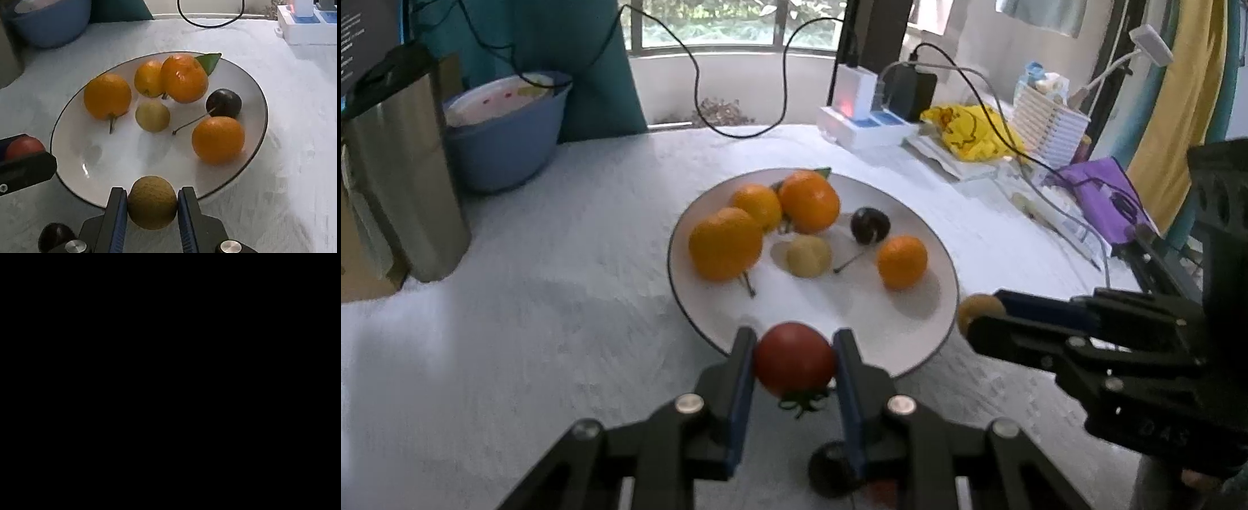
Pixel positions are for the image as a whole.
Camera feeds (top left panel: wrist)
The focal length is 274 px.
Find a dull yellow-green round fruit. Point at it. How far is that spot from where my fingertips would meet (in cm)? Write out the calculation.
Where the fingertips would meet: pixel (153, 198), depth ≈ 12.9 cm
Dull yellow-green round fruit: pixel (152, 202), depth ≈ 11.4 cm
Forward = object depth - fingertip depth = 11.4 - 12.9 = -1.5 cm
Right of the fingertips ≈ -0.1 cm
Down from the fingertips ≈ -0.2 cm
Total distance = sqrt(forward^2 + right^2 + down^2) = sqrt((-1.5)^2 + (-0.1)^2 + (-0.2)^2) = 1.5 cm
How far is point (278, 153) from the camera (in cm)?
19.2
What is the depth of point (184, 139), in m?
0.220
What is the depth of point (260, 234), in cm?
15.4
